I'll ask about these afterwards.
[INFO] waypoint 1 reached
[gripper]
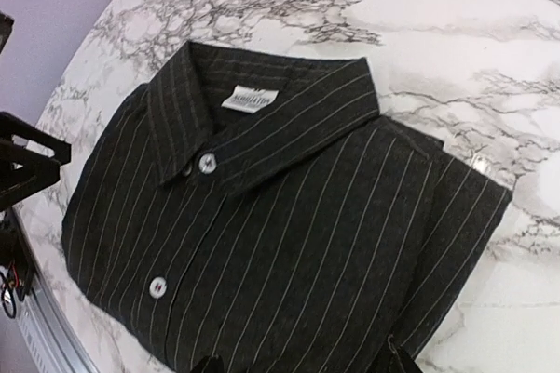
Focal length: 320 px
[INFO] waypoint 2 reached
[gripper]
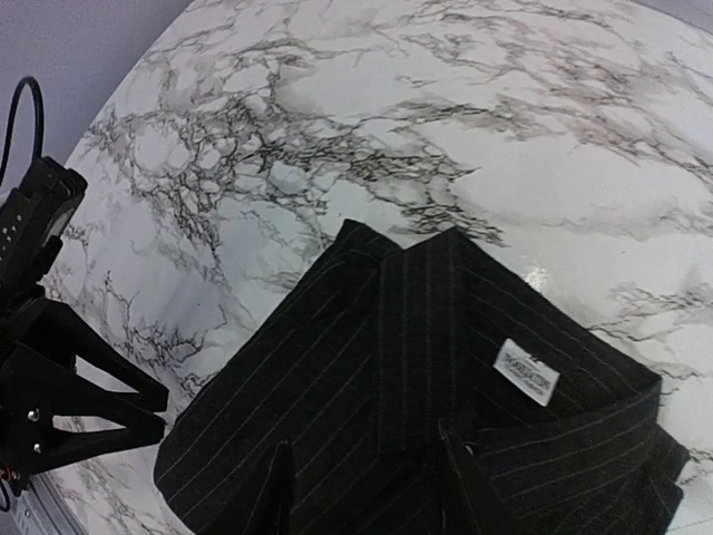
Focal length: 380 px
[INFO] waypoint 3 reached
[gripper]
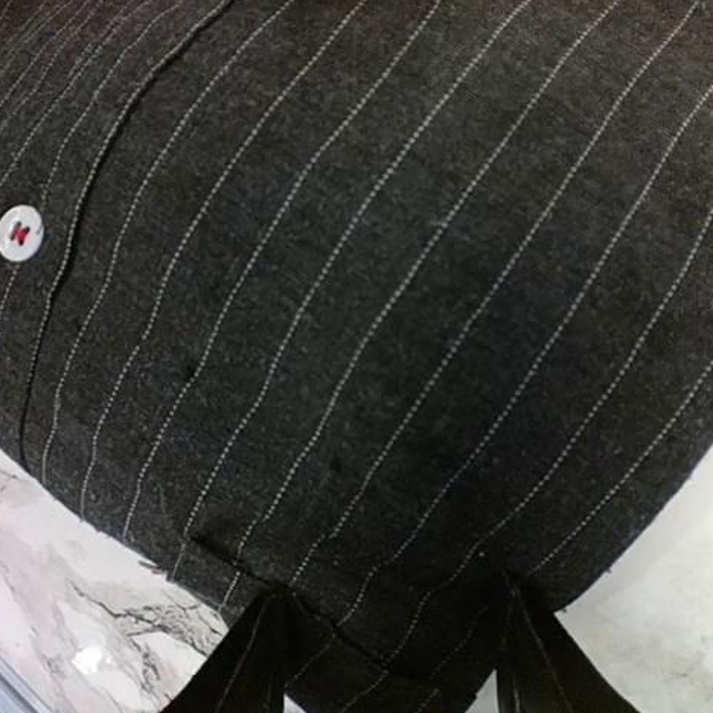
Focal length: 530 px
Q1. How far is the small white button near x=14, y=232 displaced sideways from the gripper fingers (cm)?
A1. left 9.2 cm

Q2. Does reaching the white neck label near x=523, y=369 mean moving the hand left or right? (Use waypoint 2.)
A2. right

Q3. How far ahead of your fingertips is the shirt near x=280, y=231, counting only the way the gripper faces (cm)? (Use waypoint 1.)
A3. 8.3 cm

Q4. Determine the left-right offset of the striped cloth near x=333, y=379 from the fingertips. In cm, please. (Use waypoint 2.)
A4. left 0.7 cm

